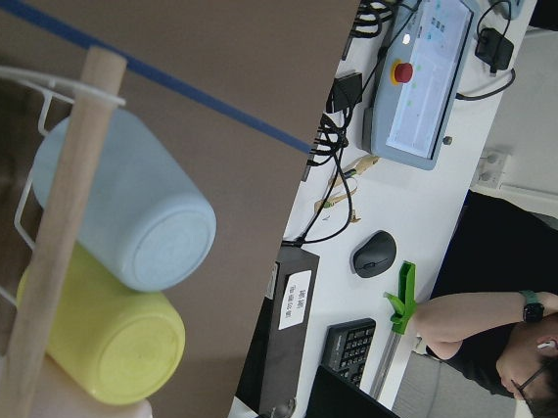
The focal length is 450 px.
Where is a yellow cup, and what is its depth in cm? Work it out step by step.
Location: (117, 337)
Edge pixels: (80, 383), (135, 291)
Size in the image = sqrt((135 - 80)**2 + (383 - 291)**2) = 107 px
Actual size ~ 5.1 cm
Distance from the camera = focal length * actual size / size in the image = 450 * 5.1 / 107 = 21.4 cm
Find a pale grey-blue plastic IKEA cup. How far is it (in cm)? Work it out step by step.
Location: (150, 222)
Edge pixels: (91, 253), (178, 166)
Size in the image = sqrt((178 - 91)**2 + (253 - 166)**2) = 123 px
Actual size ~ 6.1 cm
Distance from the camera = focal length * actual size / size in the image = 450 * 6.1 / 123 = 22.3 cm
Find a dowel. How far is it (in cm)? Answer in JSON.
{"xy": [104, 68], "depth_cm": 16.0}
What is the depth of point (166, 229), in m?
0.212
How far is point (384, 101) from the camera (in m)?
0.690
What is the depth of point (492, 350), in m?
0.955
